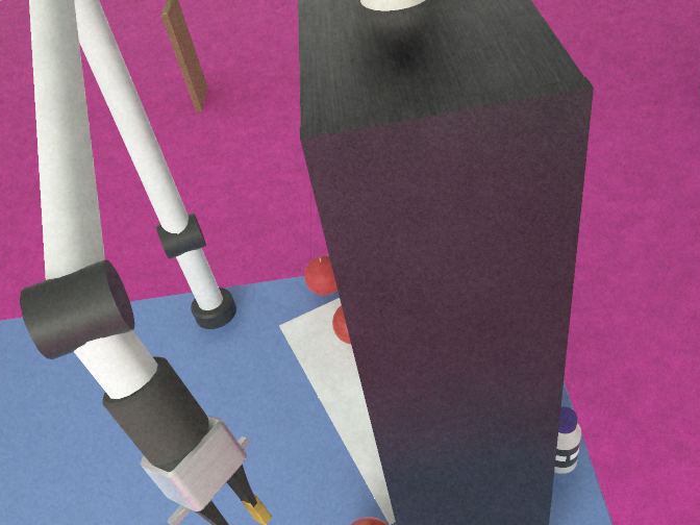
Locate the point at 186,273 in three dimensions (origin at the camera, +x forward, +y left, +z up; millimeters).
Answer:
(1058, 260, -17)

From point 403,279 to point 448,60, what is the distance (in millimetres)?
137

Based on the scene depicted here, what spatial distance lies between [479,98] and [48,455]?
0.911 meters

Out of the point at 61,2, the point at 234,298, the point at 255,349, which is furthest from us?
the point at 234,298

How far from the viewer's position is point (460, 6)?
437 mm

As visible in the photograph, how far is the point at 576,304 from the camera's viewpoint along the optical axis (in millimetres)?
1975

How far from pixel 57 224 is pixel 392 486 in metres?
0.366

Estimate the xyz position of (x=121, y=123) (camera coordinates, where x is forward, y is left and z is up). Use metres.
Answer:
(0.895, 0.309, 0.188)

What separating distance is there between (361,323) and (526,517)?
1.152 feet

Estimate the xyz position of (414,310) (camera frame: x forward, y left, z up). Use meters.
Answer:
(0.447, -0.043, -0.033)

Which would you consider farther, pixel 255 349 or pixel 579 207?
pixel 255 349

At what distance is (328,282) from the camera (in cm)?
110.4

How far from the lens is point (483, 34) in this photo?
40.3 centimetres

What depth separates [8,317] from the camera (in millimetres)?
2348

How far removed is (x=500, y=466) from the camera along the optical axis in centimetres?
59.5

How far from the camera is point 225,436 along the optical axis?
0.541 meters

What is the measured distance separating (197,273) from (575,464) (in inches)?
24.51

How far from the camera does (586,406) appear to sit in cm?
172.3

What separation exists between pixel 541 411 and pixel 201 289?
676 mm

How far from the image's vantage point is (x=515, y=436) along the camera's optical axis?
56.4 cm

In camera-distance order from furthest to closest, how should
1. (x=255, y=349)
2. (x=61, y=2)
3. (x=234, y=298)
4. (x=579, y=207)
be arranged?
(x=234, y=298)
(x=255, y=349)
(x=61, y=2)
(x=579, y=207)

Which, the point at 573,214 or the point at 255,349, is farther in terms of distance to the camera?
the point at 255,349

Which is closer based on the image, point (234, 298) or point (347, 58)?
point (347, 58)
